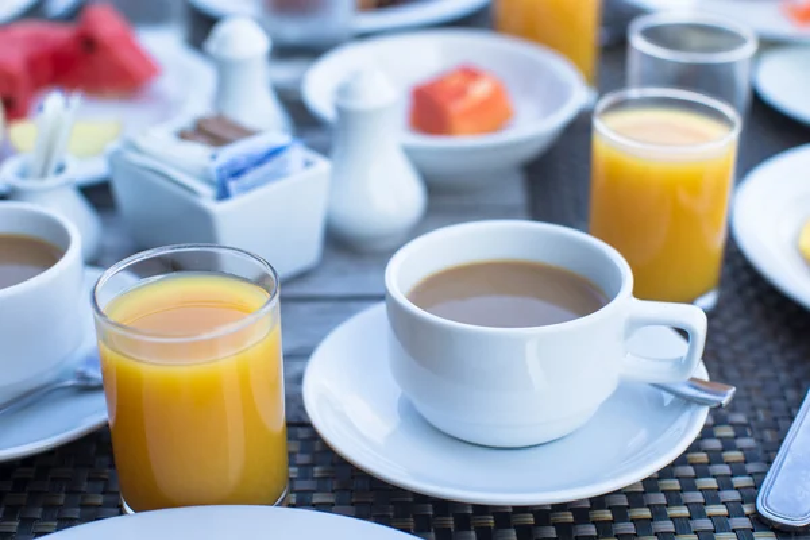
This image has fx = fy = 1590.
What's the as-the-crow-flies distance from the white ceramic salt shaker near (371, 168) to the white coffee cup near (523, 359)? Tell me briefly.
My estimate is 20.8 cm.

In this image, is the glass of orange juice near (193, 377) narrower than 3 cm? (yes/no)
no

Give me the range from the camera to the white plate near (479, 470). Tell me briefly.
About 59.2 cm from the camera.

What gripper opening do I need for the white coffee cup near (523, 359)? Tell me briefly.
It measures about 8.4 cm.

